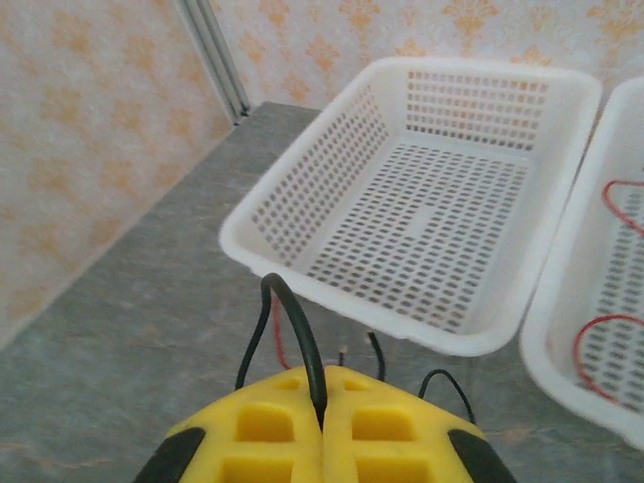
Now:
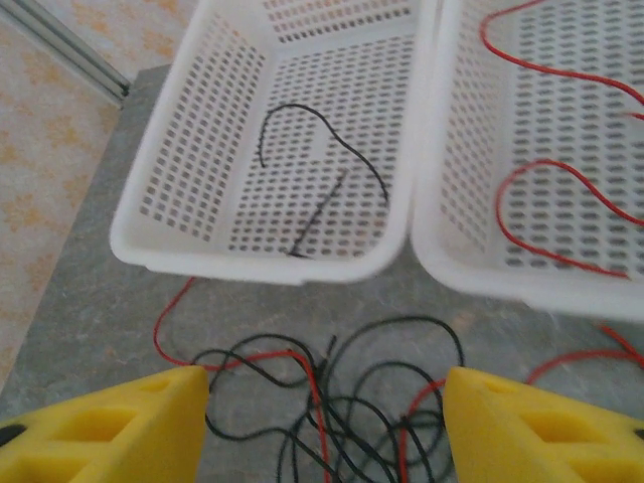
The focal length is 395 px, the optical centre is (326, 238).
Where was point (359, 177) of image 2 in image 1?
[447, 267]
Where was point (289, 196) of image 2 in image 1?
[375, 258]
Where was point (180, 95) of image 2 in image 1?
[319, 137]
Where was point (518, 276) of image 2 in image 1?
[621, 410]
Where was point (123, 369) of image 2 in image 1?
[157, 351]
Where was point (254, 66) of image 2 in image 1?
[378, 138]
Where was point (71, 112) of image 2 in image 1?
[195, 110]
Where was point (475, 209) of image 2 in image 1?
[563, 339]
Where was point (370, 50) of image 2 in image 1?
[485, 166]
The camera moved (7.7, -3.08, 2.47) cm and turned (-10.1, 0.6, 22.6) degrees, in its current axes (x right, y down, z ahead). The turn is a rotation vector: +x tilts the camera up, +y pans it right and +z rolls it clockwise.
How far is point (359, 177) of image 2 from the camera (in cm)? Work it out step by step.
In image 1: (447, 267)
Lens distortion: small
Corrected for the turn = (447, 267) rotated by (10.1, -0.6, -22.6) degrees = (432, 150)
Parallax in x = 432 - 359 = 73 px
Pixels from centre = 432 - 326 = 106 px
Depth = (focal length * move right - pixels from centre * move ahead) / parallax = (395 * 7.7 - 106 * 2.47) / 73 = (3041.5 - 261.82) / 73 = 2779.68 / 73 = 38.1 cm
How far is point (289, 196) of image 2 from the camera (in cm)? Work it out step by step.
In image 1: (375, 258)
Lens distortion: small
Corrected for the turn = (375, 258) rotated by (10.1, -0.6, -22.6) degrees = (362, 170)
Parallax in x = 362 - 289 = 73 px
Pixels from centre = 362 - 326 = 36 px
Depth = (focal length * move right - pixels from centre * move ahead) / parallax = (395 * 7.7 - 36 * 2.47) / 73 = (3041.5 - 88.92) / 73 = 2952.58 / 73 = 40.4 cm
